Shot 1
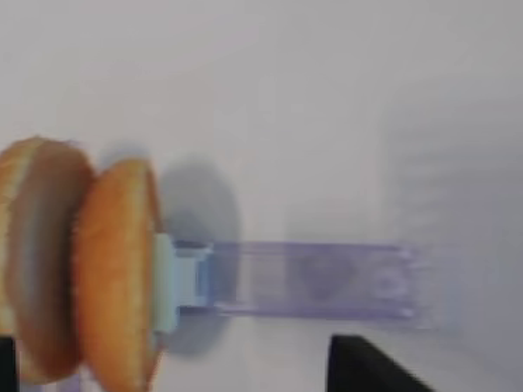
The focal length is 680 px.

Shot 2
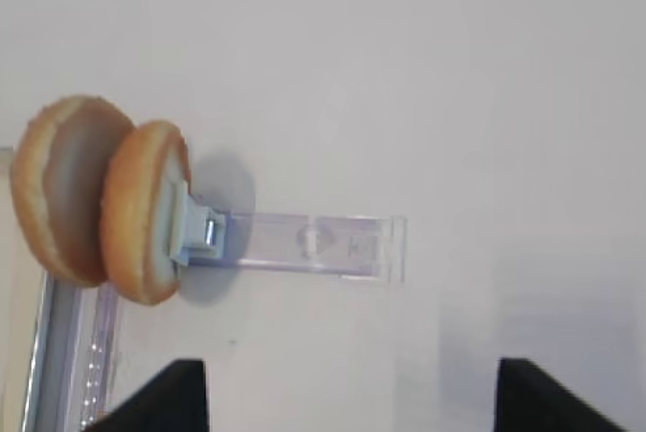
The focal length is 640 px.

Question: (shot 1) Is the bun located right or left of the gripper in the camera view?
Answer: left

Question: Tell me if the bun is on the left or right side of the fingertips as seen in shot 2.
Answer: left

